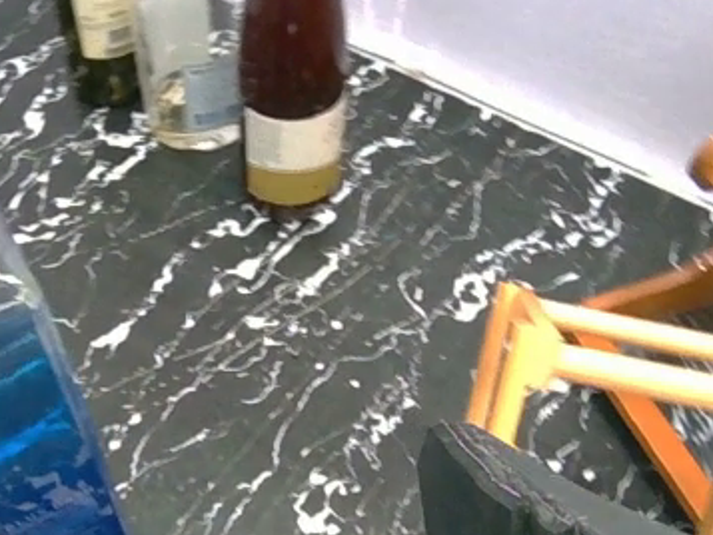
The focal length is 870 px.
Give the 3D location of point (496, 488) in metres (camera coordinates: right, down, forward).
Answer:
(0.018, 0.029, 0.113)

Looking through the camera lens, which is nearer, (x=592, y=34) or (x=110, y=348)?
(x=110, y=348)

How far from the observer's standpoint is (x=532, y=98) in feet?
2.463

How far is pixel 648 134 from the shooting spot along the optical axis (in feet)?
2.363

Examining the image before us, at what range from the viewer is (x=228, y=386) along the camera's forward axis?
569mm

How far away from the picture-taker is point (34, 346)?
0.282m

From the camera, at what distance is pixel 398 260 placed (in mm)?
648

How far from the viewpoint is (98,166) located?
2.255ft

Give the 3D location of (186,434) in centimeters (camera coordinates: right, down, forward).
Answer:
(-11.0, 10.7, 54.3)

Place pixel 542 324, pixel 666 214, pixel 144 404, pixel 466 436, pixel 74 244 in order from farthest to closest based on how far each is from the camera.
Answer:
pixel 666 214, pixel 74 244, pixel 144 404, pixel 542 324, pixel 466 436

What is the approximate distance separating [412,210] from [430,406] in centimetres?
17.1

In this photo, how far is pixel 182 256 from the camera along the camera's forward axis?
63.5 cm

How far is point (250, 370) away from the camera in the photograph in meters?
0.578

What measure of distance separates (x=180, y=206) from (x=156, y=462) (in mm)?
218

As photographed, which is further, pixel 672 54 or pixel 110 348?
pixel 672 54

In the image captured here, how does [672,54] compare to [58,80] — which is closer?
[672,54]

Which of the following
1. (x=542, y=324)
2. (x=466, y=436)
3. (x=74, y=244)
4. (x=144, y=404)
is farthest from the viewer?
(x=74, y=244)

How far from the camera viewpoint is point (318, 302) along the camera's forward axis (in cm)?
61.8

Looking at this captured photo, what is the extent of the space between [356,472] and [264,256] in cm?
18.3

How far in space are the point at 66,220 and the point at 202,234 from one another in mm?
107

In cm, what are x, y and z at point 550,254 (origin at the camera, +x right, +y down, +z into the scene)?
(13.8, -0.8, 66.2)

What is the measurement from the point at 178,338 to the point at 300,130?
0.163 meters

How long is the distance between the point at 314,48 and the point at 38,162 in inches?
10.70
